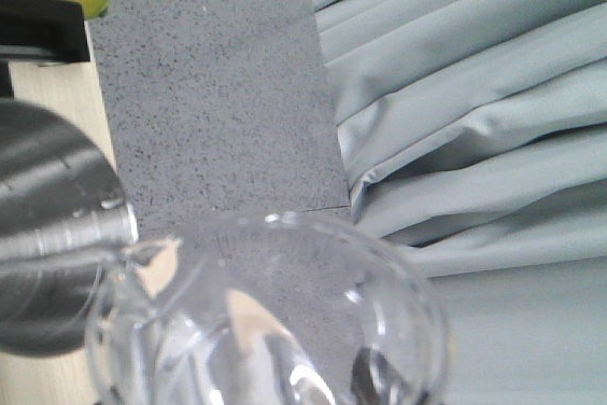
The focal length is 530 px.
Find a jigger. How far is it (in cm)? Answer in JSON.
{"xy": [17, 190], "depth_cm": 10.3}
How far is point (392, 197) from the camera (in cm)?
52.3
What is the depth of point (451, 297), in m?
0.532
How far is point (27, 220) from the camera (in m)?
0.108
